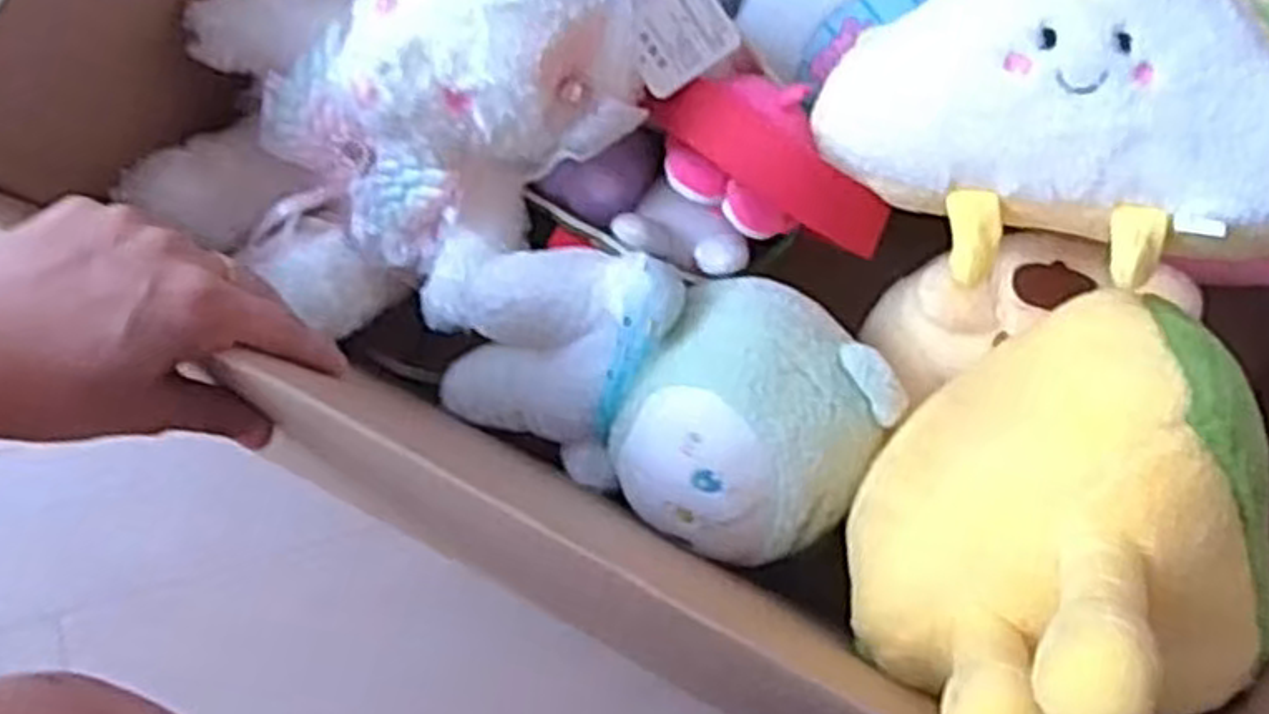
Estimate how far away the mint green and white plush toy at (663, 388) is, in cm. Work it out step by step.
Edges: (447, 250), (856, 488)
Real span ≈ 23.2 cm
Span in pixels = √((856 - 447)² + (488 - 250)²) = 473 px
Focal length ≈ 1100 px
Depth = focal length × real span / span in pixels = 1100 × 23.2 / 473 = 54.0 cm
